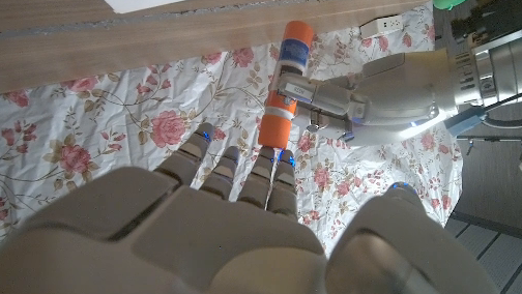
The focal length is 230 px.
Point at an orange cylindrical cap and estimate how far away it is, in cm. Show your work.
Pixel: (297, 29)
Edges: (286, 28), (313, 36)
Apparent span = sqrt((313 - 286)^2 + (36 - 28)^2) = 28 px
Physical span: about 2.4 cm
Depth = focal length * physical span / apparent span = 230 * 2.4 / 28 = 19.7 cm
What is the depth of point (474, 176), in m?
1.810
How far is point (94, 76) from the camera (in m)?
0.489
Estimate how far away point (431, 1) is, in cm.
83.9
